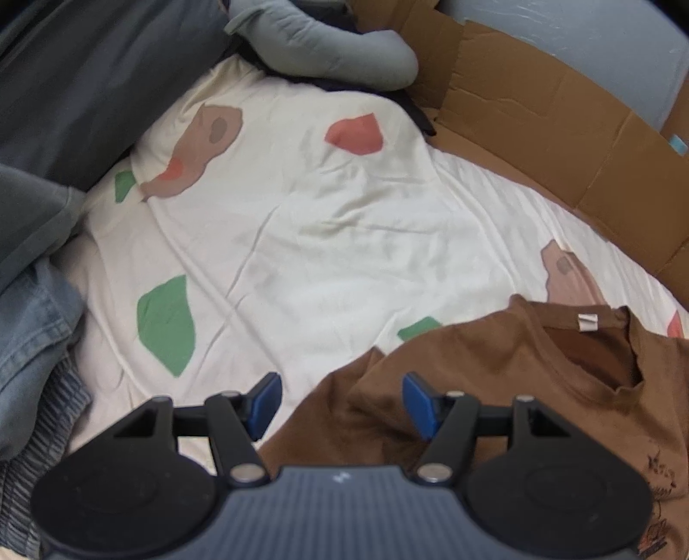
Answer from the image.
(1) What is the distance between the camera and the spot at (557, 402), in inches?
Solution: 8.2
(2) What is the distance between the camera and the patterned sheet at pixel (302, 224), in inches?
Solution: 10.9
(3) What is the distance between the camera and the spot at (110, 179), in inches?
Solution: 11.1
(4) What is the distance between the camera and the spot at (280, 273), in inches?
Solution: 9.9
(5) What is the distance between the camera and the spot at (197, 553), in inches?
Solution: 1.3
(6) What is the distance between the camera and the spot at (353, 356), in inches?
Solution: 8.8
